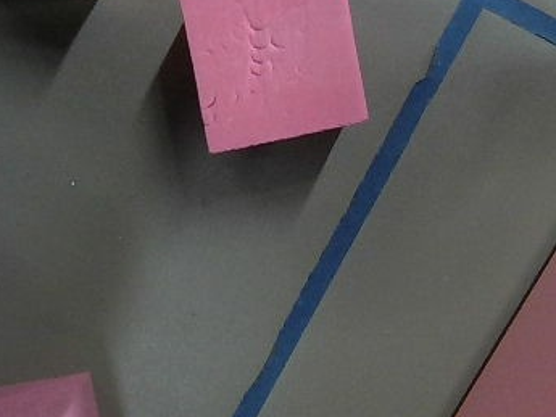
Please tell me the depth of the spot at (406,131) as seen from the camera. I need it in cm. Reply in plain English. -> The z-distance from the camera to the spot at (406,131) is 33.9 cm.
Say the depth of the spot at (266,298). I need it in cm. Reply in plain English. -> The range from the camera to the spot at (266,298) is 34.4 cm.
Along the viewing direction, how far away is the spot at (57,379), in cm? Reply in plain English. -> The depth of the spot at (57,379) is 34.0 cm.
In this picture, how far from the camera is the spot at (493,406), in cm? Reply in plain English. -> The estimated depth of the spot at (493,406) from the camera is 32.2 cm.
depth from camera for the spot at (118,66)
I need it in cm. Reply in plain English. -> The z-distance from the camera to the spot at (118,66) is 32.9 cm.
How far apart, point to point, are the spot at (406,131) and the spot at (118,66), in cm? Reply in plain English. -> A straight line from the spot at (406,131) to the spot at (118,66) would be 13.3 cm long.
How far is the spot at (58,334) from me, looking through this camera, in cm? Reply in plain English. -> Measured from the camera, the spot at (58,334) is 34.0 cm away.
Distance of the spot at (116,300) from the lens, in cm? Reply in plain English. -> The spot at (116,300) appears at a camera distance of 34.0 cm.
